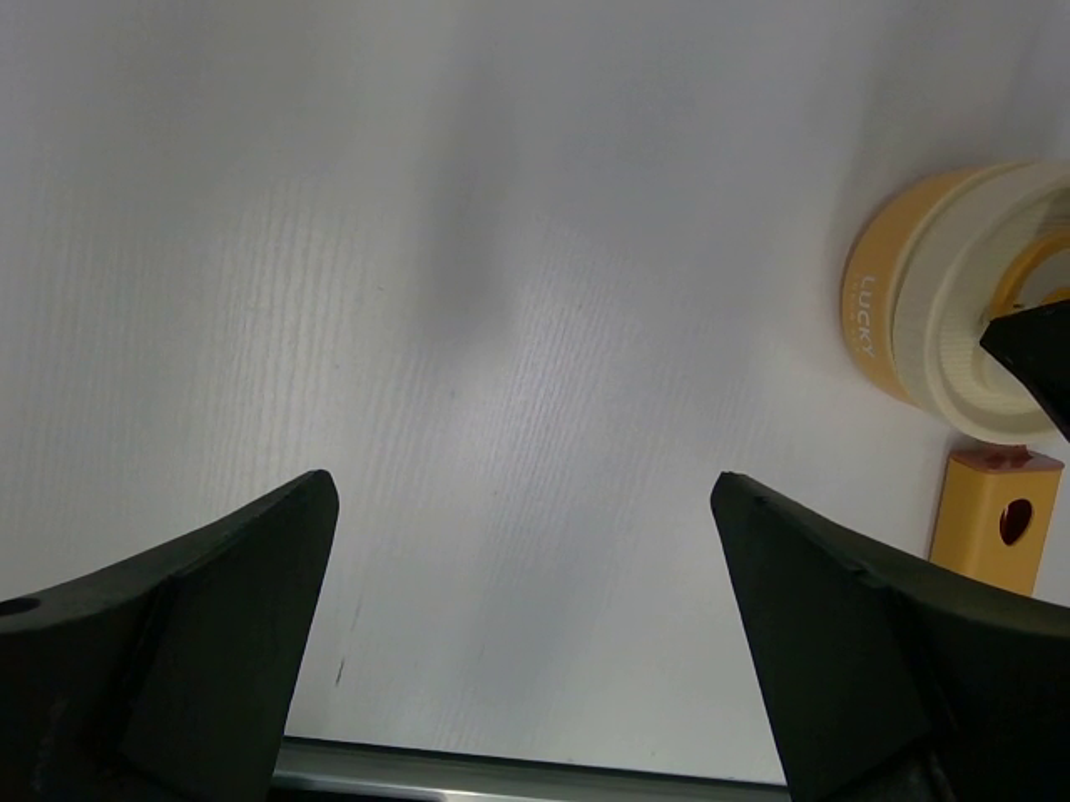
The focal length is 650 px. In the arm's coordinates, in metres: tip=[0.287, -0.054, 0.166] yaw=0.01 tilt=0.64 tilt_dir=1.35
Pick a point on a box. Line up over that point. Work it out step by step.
Box: pixel (912, 301)
Going straight down, the gripper lands at: (476, 367)
Gap right in the image ≈ 0.179 m
Gap up in the image ≈ 0.034 m
Image right, in the arm's axes = (cos(yaw), sin(yaw)) = (cos(0.01), sin(0.01)) = (1.000, 0.010)
Image up, in the arm's axes = (-sin(yaw), cos(yaw)) = (-0.010, 1.000)
Move = gap right · image right + gap up · image up = 0.179 · (1.000, 0.010) + 0.034 · (-0.010, 1.000) = (0.179, 0.036) m
Target = tip + move = (0.287, -0.054) + (0.179, 0.036) = (0.466, -0.018) m
Distance to move = √(0.179² + 0.036²) = 0.183 m
Lined up already (within 0.02 m)? 0.183 ≥ 0.02, so no
